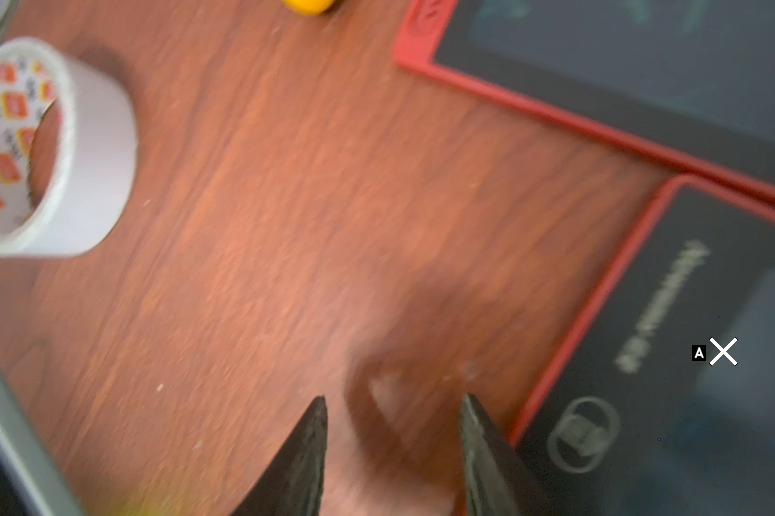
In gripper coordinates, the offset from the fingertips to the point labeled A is 8cm right, 3cm up and 0cm back.
